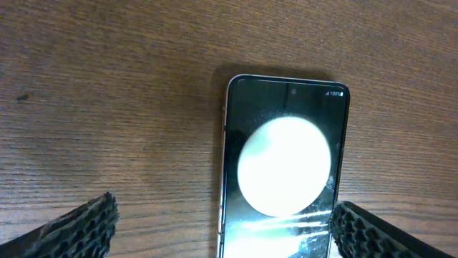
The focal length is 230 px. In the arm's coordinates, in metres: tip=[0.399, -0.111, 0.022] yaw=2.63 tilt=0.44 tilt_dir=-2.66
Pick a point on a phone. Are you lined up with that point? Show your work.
Phone: at (287, 112)
Going straight down, the gripper lands at: (212, 186)
Gap right in the image ≈ 0.038 m
Gap up in the image ≈ 0.041 m
Image right, in the arm's axes = (cos(yaw), sin(yaw)) = (cos(2.63), sin(2.63)) = (-0.872, 0.490)
Image up, in the arm's axes = (-sin(yaw), cos(yaw)) = (-0.490, -0.872)
Move = gap right × image right + gap up × image up = 0.038 × (-0.872, 0.490) + 0.041 × (-0.490, -0.872) = (-0.053, -0.017) m
New position = tip + move = (0.399, -0.111) + (-0.053, -0.017) = (0.346, -0.128) m
Length of the move = √((-0.053)² + (-0.017)²) = 0.056 m
Lined up (within 0.02 m)? 0.056 ≥ 0.02, so no
